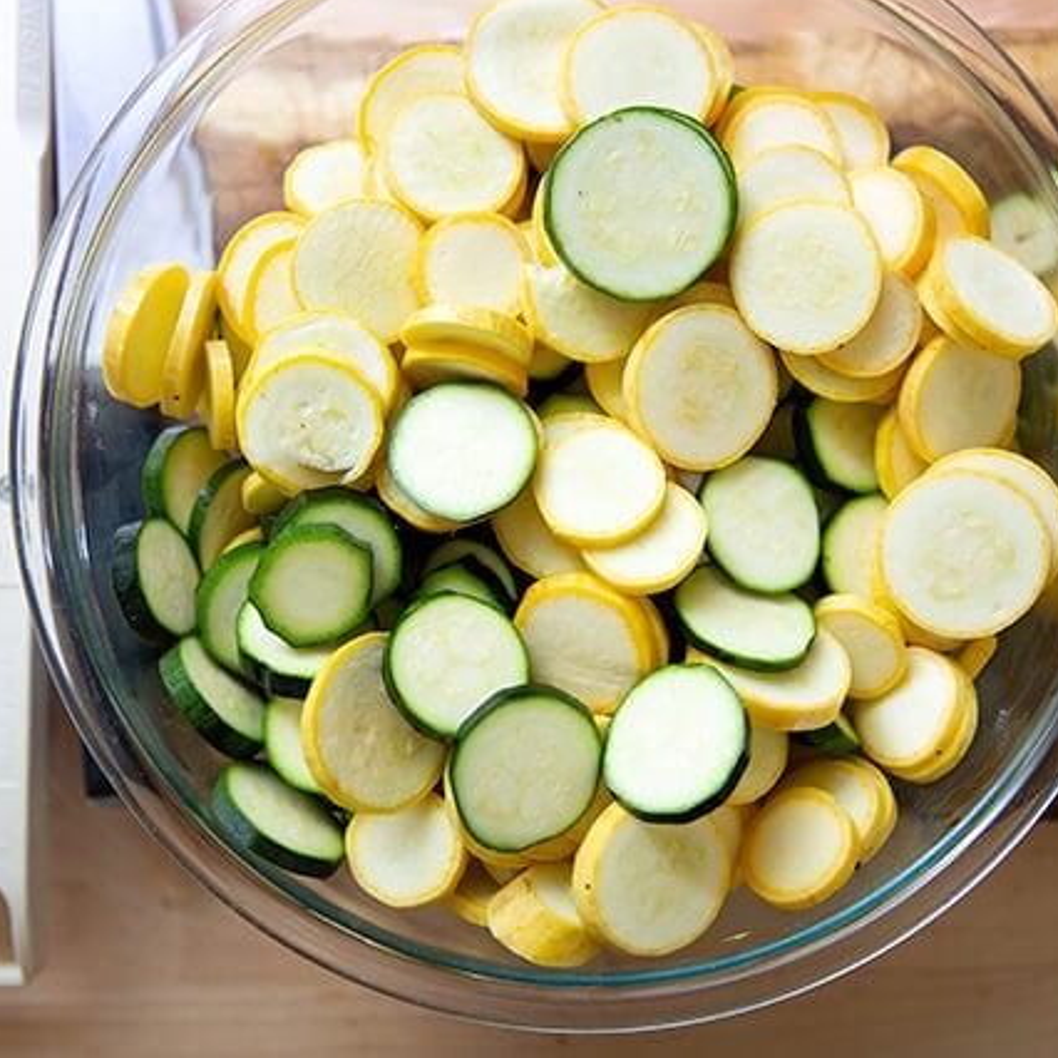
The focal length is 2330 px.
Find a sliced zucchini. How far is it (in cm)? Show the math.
Pixel: (639, 202)
Endpoints: (572, 271), (709, 132)
Span in the image = √((709 − 572)² + (271 − 132)²) = 195 px
Real span ≈ 4.9 cm
Distance from the camera = focal length × real span ÷ span in the image = 2330 × 4.9 ÷ 195 = 58.5 cm
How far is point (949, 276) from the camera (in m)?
0.585
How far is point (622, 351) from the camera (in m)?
0.597
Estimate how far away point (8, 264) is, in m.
0.688
